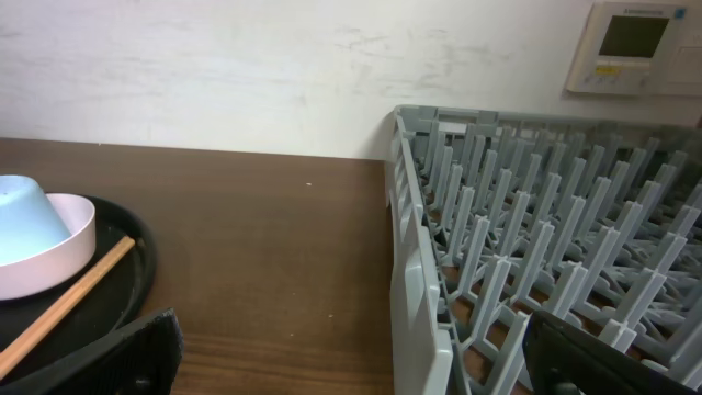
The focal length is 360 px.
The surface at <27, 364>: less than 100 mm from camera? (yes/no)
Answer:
no
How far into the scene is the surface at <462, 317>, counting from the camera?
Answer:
321 mm
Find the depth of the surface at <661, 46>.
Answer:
521 mm
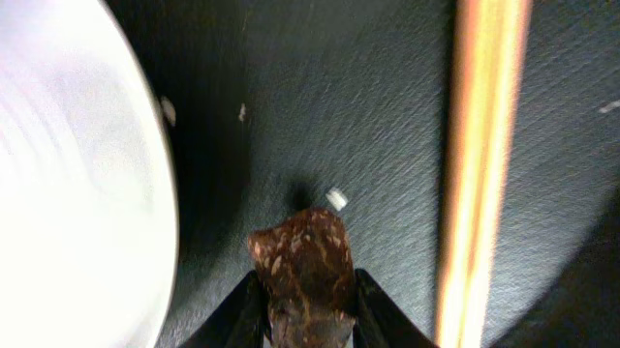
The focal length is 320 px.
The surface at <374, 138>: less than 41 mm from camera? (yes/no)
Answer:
no
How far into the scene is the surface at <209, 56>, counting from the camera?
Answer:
93 mm
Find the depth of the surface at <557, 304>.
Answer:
109 mm
